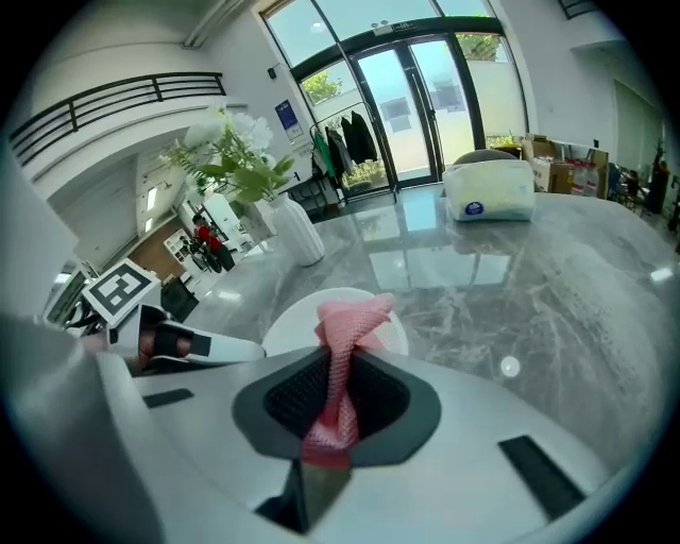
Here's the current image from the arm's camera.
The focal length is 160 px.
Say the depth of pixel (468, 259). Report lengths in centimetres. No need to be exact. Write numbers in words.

sixteen centimetres

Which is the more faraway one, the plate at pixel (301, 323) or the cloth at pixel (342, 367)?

the plate

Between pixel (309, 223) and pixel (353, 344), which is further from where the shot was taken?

pixel (309, 223)

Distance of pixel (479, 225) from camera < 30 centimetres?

yes

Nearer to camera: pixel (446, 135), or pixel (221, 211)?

pixel (446, 135)

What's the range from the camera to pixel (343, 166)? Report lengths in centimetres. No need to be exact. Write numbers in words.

two hundred twenty-five centimetres

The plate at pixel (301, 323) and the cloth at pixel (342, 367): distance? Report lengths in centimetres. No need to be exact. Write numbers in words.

ten centimetres

